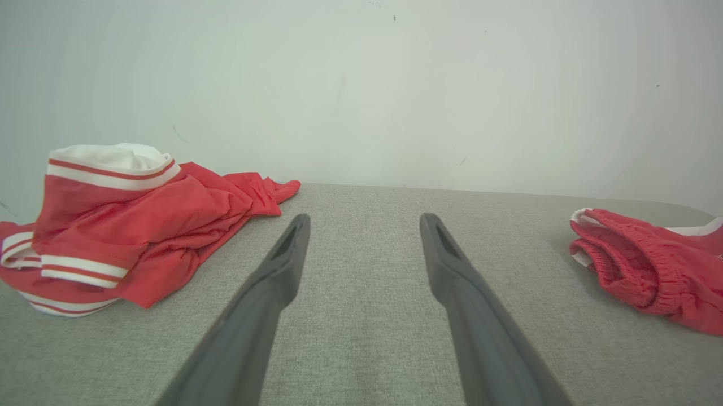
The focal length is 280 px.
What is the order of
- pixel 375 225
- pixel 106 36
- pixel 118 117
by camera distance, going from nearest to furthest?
1. pixel 375 225
2. pixel 106 36
3. pixel 118 117

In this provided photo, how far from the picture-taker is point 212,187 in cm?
28.7

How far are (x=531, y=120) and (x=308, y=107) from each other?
0.450 metres

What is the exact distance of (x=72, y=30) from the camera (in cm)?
42.9

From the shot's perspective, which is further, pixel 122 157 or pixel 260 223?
pixel 260 223

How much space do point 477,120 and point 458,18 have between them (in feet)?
0.599

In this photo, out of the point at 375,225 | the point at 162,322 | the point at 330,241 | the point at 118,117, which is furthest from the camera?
the point at 118,117

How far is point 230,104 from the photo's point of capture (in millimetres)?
505

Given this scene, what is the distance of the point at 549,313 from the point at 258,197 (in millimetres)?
305

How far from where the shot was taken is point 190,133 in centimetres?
52.5

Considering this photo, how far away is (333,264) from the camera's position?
0.250 metres

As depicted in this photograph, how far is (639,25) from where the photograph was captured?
0.471 metres

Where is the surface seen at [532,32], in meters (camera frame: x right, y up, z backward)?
(0.307, 0.327, -0.473)

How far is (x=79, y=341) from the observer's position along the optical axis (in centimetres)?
17.6

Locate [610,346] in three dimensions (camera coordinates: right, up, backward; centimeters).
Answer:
(19.1, -10.2, -19.8)

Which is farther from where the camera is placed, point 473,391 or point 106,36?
point 106,36

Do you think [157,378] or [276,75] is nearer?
[157,378]

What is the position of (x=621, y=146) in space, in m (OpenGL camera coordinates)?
(0.581, 0.153, -0.584)

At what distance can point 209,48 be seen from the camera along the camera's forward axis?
1.509 ft

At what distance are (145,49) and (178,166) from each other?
35.0 cm

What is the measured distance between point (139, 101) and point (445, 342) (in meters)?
0.639

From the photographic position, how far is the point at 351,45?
0.471 metres

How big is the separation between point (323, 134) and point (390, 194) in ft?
0.746
